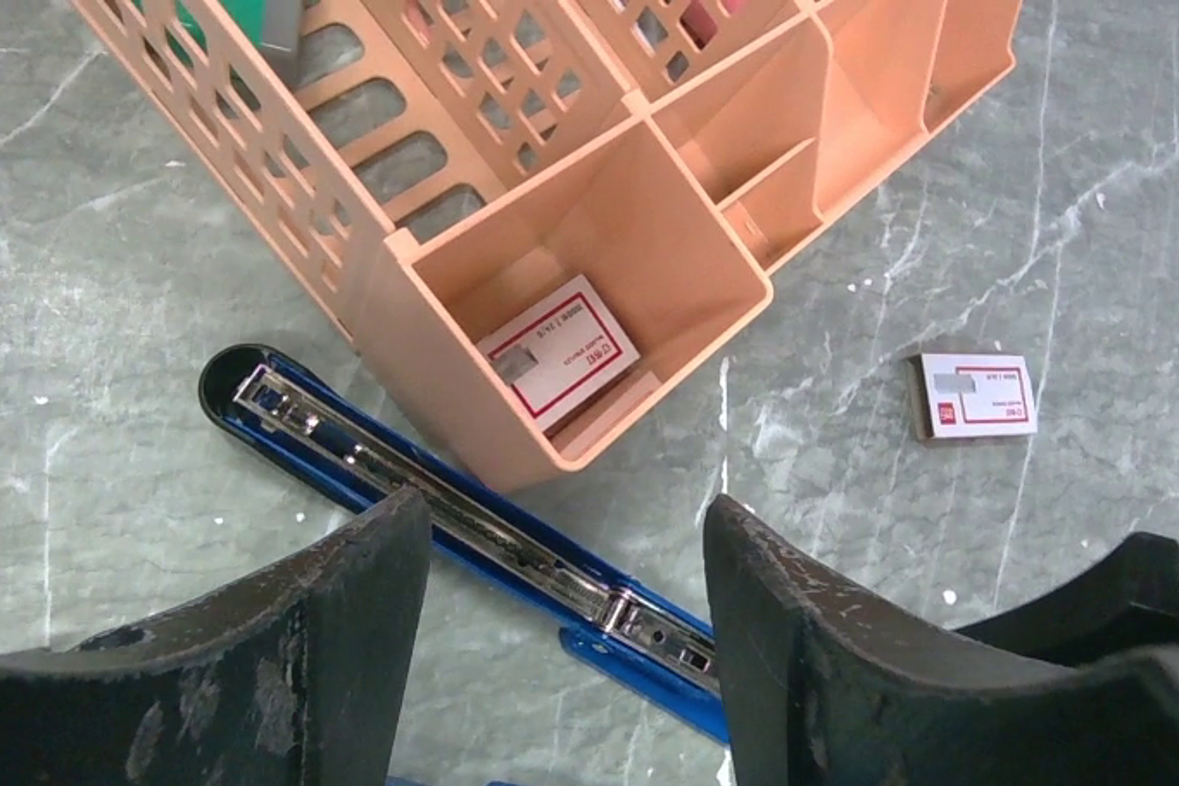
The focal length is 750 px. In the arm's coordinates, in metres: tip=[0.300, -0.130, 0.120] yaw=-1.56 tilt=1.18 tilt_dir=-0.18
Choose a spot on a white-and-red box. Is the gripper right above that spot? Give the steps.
White-and-red box: at (558, 353)
Where the gripper would land: (460, 540)
Gap right in the picture: about 0.032 m
Gap up in the picture: about 0.066 m
Picture right, in the arm's axes = (cos(yaw), sin(yaw)) = (cos(-1.56), sin(-1.56)) = (0.011, -1.000)
Picture up, in the arm's axes = (-sin(yaw), cos(yaw)) = (1.000, 0.011)
Move = gap right * picture right + gap up * picture up = 0.032 * (0.011, -1.000) + 0.066 * (1.000, 0.011) = (0.066, -0.031) m
Goal = tip + move = (0.300, -0.130) + (0.066, -0.031) = (0.366, -0.161) m
Length of the move = sqrt(0.066^2 + (-0.031)^2) = 0.073 m
Lined up (within 0.02 m)? 0.073 >= 0.02, so no
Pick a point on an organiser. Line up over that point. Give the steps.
Organiser: at (508, 145)
Where the gripper would land: (460, 540)
Gap right in the picture: about 0.008 m
Gap up in the picture: about 0.135 m
Picture right, in the arm's axes = (cos(yaw), sin(yaw)) = (cos(-1.56), sin(-1.56)) = (0.011, -1.000)
Picture up, in the arm's axes = (-sin(yaw), cos(yaw)) = (1.000, 0.011)
Move = gap right * picture right + gap up * picture up = 0.008 * (0.011, -1.000) + 0.135 * (1.000, 0.011) = (0.135, -0.007) m
Goal = tip + move = (0.300, -0.130) + (0.135, -0.007) = (0.435, -0.137) m
Length of the move = sqrt(0.135^2 + (-0.007)^2) = 0.135 m
Lined up before moving (within 0.02 m)? 0.135 >= 0.02, so no
